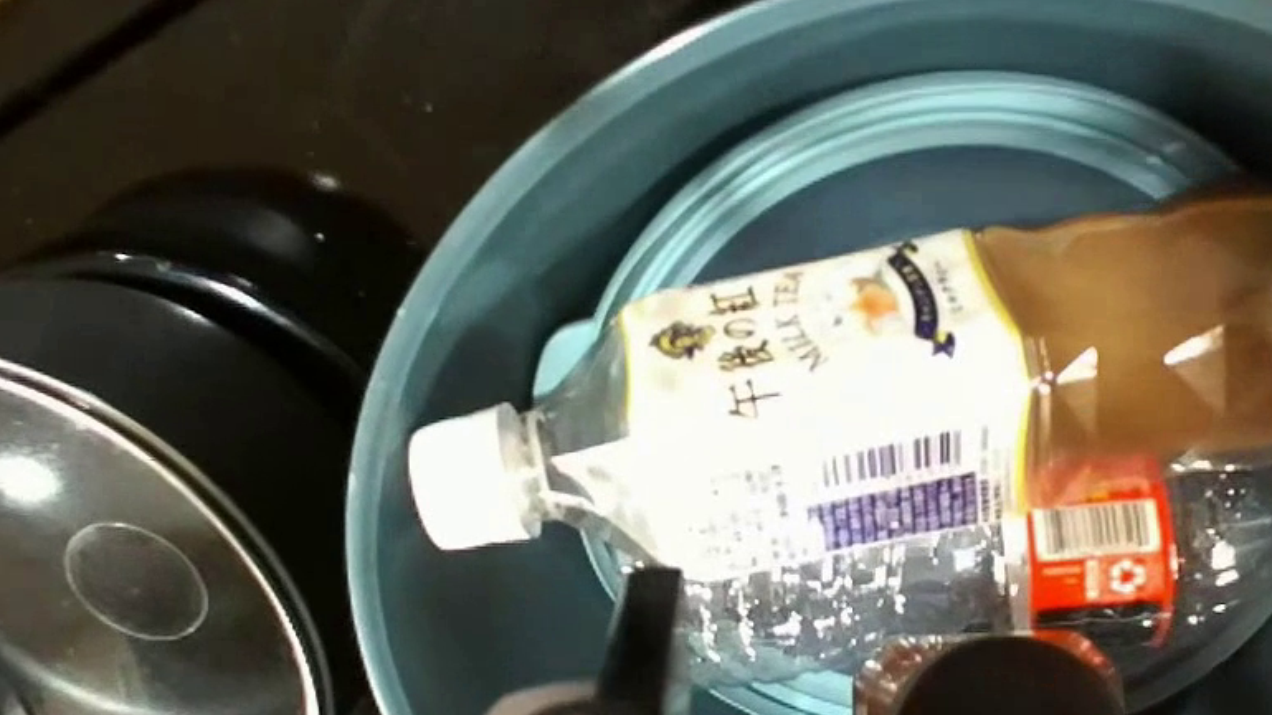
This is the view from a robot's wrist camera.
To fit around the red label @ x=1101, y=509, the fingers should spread 4 centimetres.
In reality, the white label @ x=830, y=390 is 9 centimetres wide.
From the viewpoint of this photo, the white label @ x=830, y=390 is 26 centimetres away.
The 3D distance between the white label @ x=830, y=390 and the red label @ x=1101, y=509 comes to 9 centimetres.
